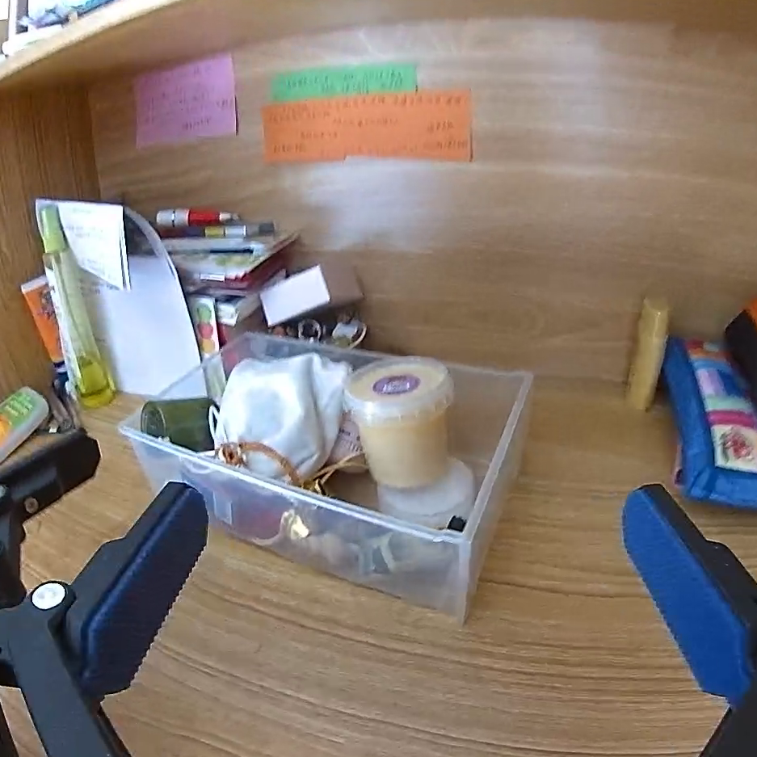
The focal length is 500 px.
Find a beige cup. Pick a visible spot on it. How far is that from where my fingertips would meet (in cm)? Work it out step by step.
Where the fingertips would meet: at (415, 488), depth: about 12.9 cm
Beige cup: at (400, 401), depth: about 28.6 cm
Ahead = object depth - fingertip depth = 28.6 - 12.9 = 15.7 cm
Right of the fingertips: about -0.8 cm
Down from the fingertips: about -0.7 cm
Straight-line distance = sqrt(ahead^2 + right^2 + down^2) = sqrt(15.7^2 + (-0.8)^2 + (-0.7)^2) = 15.7 cm
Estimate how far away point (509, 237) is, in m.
0.442
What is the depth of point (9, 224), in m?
0.404
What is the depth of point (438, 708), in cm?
20.7
